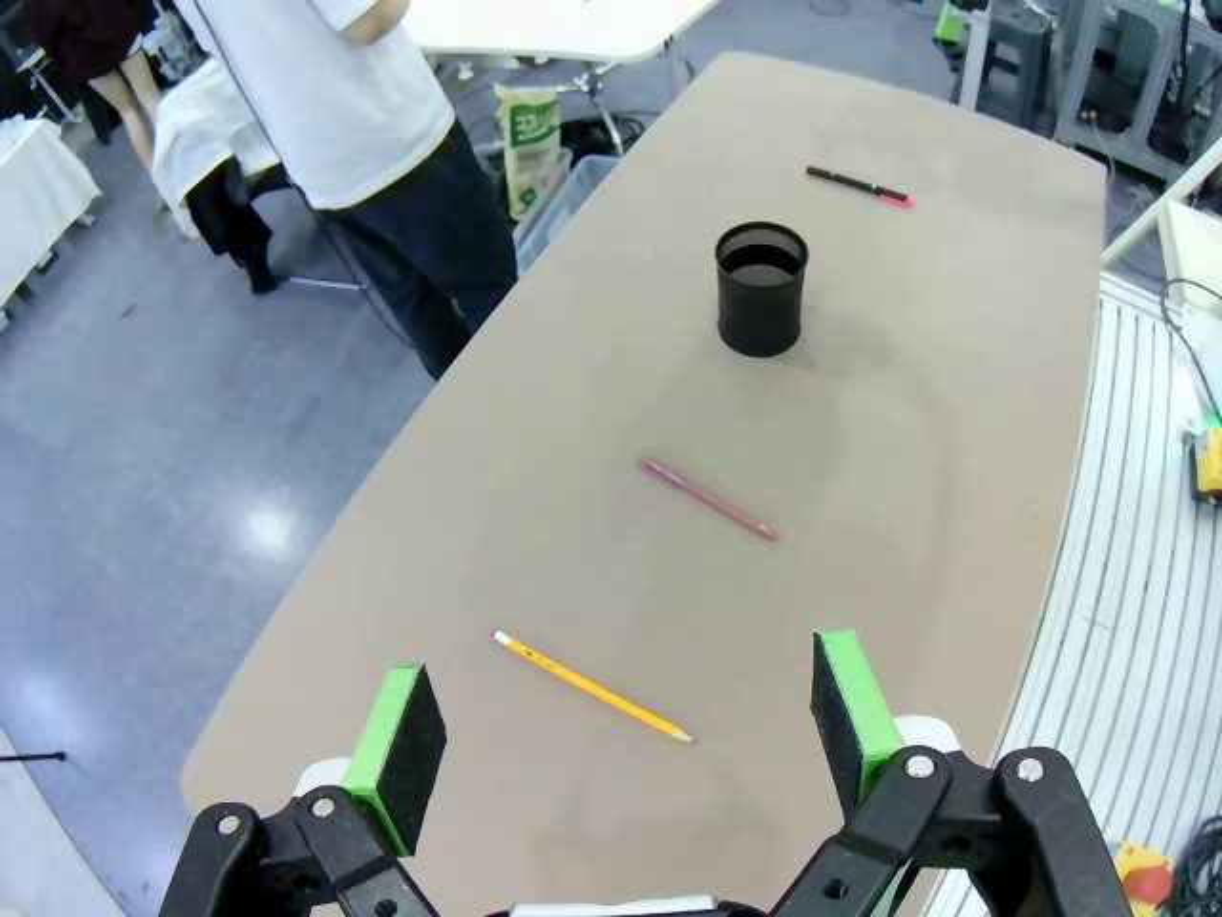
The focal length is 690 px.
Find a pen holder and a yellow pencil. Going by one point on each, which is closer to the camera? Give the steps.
Pen holder: pixel (760, 256), depth ≈ 62.1 cm
Yellow pencil: pixel (503, 639), depth ≈ 54.9 cm
Compare the depths: 54.9 < 62.1
Closer: yellow pencil
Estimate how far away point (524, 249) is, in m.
1.862
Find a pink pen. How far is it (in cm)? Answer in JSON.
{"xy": [663, 472], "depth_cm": 60.3}
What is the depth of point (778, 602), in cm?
53.6
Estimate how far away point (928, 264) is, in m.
0.678
